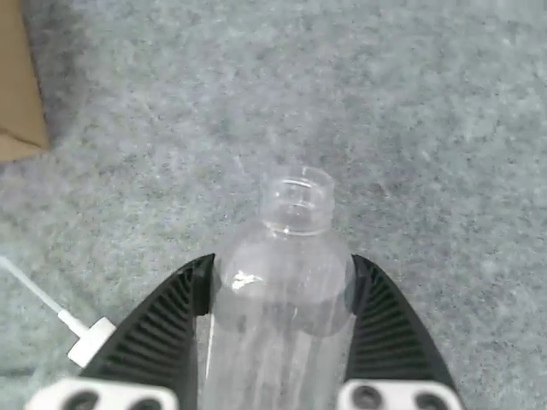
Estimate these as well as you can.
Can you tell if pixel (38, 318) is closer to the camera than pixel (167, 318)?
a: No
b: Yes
a

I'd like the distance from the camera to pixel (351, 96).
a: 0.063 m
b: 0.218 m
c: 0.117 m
b

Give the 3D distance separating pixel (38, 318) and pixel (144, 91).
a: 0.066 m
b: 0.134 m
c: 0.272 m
b

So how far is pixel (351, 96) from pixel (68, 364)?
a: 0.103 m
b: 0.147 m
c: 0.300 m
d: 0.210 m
d

